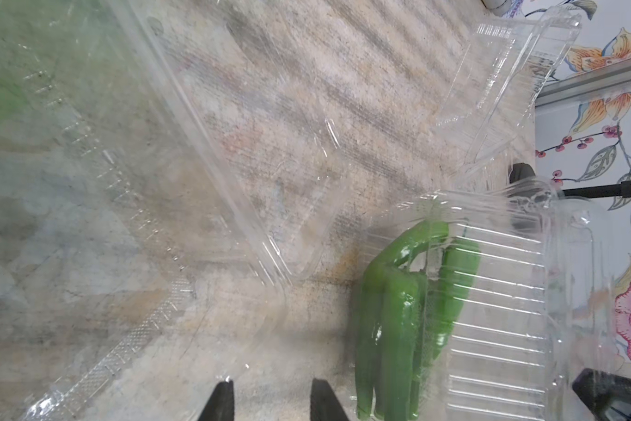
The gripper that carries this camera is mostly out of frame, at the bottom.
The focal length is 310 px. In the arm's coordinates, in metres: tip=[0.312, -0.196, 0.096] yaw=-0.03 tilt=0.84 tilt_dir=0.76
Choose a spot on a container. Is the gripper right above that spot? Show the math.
Container: at (58, 262)
Going straight down, the gripper lands at: (173, 340)
Gap right in the picture: about -0.051 m
Gap up in the picture: about 0.038 m
Picture right, in the arm's axes = (cos(yaw), sin(yaw)) = (cos(-0.03), sin(-0.03)) = (1.000, -0.030)
Picture up, in the arm's axes = (-sin(yaw), cos(yaw)) = (0.030, 1.000)
Move = gap right * picture right + gap up * picture up = -0.051 * (1.000, -0.030) + 0.038 * (0.030, 1.000) = (-0.050, 0.040) m
New position = tip + move = (0.312, -0.196) + (-0.050, 0.040) = (0.262, -0.156) m
Length of the move = sqrt((-0.050)^2 + 0.040^2) = 0.064 m
Lined up (within 0.02 m)? 0.064 >= 0.02, so no
